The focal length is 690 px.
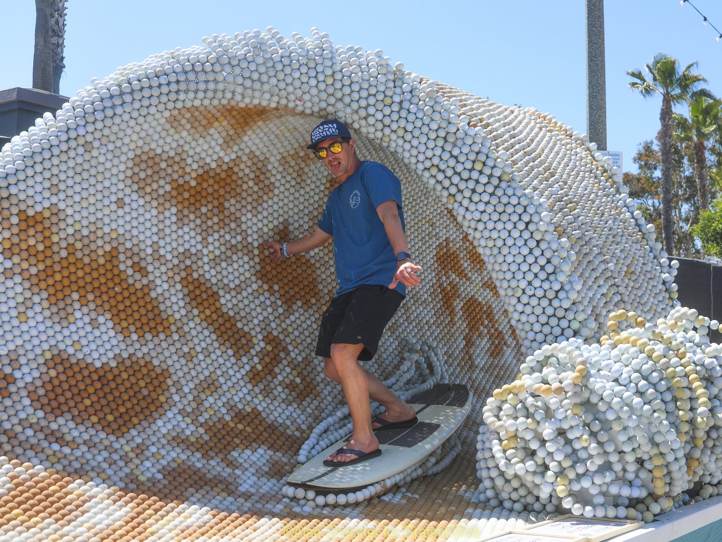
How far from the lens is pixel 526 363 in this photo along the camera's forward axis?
2.64m

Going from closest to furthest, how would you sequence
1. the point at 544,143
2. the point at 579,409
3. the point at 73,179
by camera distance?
the point at 579,409, the point at 73,179, the point at 544,143

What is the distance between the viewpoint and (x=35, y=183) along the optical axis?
2711mm

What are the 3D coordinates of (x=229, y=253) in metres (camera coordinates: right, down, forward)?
(-0.63, -0.08, 3.34)

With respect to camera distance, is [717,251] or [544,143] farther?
[717,251]

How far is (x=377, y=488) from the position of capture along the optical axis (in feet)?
8.80

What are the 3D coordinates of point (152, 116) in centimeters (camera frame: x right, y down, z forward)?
(-86, -64, 290)

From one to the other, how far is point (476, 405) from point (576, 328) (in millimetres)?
969

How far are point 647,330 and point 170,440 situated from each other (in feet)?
6.50

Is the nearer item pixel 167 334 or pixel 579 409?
pixel 579 409

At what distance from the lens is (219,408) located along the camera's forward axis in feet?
10.1

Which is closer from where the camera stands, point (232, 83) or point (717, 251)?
point (232, 83)

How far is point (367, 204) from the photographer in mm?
2905

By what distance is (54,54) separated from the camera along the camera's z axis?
8424mm

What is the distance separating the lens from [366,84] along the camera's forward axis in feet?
9.97

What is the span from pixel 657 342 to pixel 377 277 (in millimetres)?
1144

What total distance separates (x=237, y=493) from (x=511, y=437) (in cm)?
106

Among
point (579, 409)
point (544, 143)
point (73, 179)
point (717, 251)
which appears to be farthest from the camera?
point (717, 251)

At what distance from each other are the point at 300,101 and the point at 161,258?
36.8 inches

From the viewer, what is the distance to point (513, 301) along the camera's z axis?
2.99m

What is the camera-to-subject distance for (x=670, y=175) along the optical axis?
17.0 meters

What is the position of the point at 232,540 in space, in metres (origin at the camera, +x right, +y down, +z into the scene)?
(-0.41, 0.87, 2.24)

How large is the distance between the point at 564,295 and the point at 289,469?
1.39 meters
